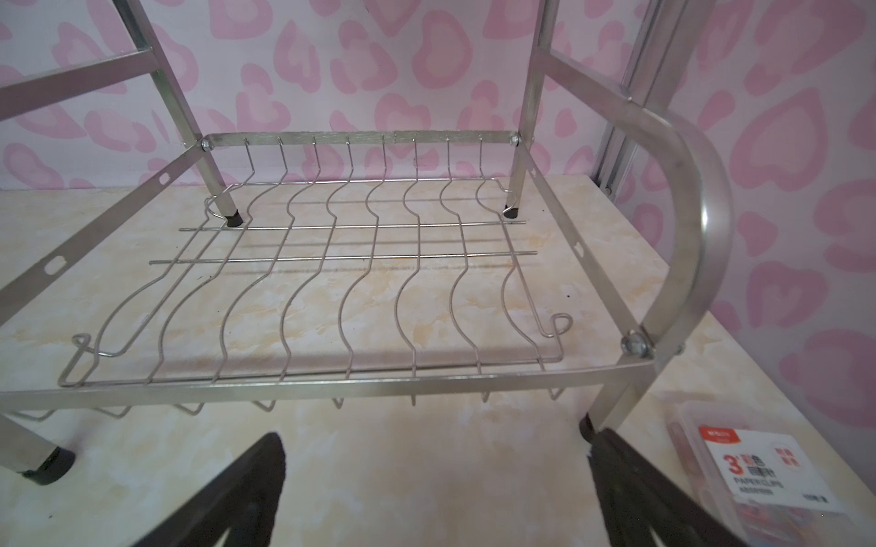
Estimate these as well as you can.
If the end effector travels 0.013 m straight along where it's pointed, does it stop short of the clip box at 739,473? Write 1 for yes and 0 for no. 1
Tell me how to nudge the arm so it's aiming right at the clip box at 739,473. Roughly is fine. Right by 0.15 m, then down by 0.06 m
